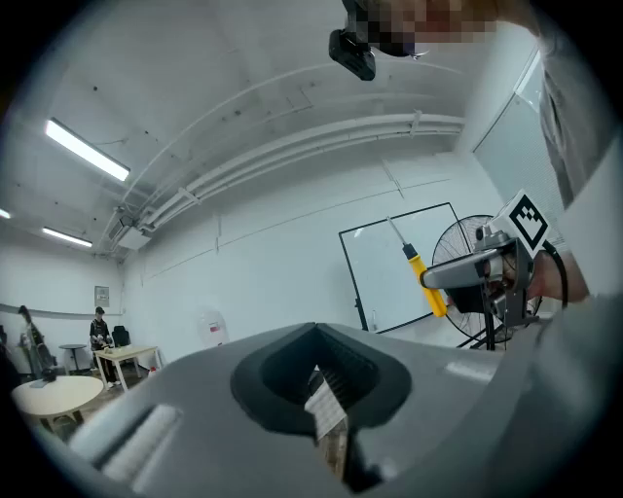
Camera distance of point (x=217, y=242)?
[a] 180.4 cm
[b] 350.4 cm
a

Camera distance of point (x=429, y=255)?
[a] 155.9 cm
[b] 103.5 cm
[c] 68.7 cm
b

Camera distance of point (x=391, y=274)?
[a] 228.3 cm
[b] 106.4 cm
b

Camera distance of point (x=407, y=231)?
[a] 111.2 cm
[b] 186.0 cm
a

